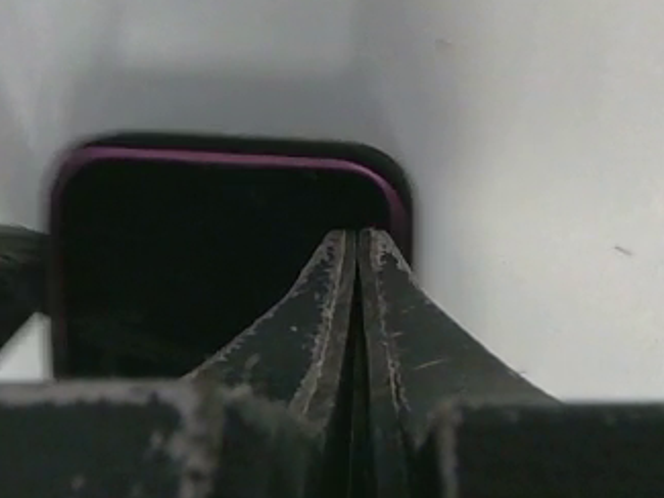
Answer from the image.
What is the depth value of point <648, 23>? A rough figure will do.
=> Looks like 14 cm.
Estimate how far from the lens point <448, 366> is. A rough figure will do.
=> I'd say 9 cm.
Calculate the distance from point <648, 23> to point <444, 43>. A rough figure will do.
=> 4 cm
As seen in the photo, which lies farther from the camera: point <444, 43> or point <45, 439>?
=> Probably point <444, 43>.
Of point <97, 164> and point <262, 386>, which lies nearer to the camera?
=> Point <262, 386> sits closer.
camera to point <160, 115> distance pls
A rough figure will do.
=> Somewhere near 16 cm.
